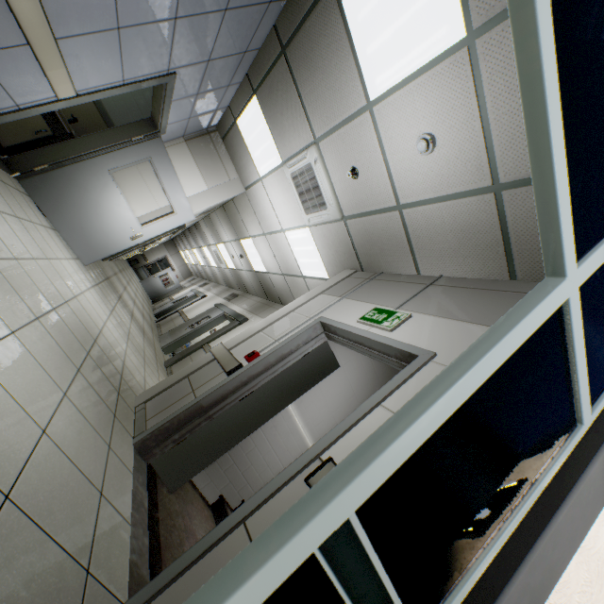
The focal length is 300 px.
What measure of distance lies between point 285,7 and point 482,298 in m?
3.47

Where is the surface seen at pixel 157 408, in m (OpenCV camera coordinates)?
(-1.49, 1.09, 3.11)

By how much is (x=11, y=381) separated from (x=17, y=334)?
0.47 metres

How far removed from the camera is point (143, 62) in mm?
2998

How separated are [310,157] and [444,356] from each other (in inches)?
119

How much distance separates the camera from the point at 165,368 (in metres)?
7.38

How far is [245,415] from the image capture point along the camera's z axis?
3076mm

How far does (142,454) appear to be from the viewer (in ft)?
8.77

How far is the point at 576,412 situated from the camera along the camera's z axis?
1.26m

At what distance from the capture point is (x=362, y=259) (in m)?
4.18

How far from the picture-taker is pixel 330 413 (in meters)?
4.64

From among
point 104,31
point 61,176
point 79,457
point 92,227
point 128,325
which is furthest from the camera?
point 128,325

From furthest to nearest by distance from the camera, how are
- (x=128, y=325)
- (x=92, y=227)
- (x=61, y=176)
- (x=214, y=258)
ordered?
(x=214, y=258), (x=128, y=325), (x=92, y=227), (x=61, y=176)

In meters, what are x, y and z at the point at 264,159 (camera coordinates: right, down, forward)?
(-0.62, -2.36, 5.02)

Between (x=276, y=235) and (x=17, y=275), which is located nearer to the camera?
(x=17, y=275)

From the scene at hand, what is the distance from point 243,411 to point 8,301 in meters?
2.05

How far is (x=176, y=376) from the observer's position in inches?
141

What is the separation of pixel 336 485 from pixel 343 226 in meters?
3.80

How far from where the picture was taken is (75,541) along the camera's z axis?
1.35 meters

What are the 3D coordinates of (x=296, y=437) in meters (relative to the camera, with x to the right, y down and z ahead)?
(-0.08, 1.97, 4.40)

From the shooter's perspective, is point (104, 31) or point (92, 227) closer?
point (104, 31)

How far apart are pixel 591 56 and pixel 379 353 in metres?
2.06

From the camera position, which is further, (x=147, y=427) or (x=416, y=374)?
(x=147, y=427)
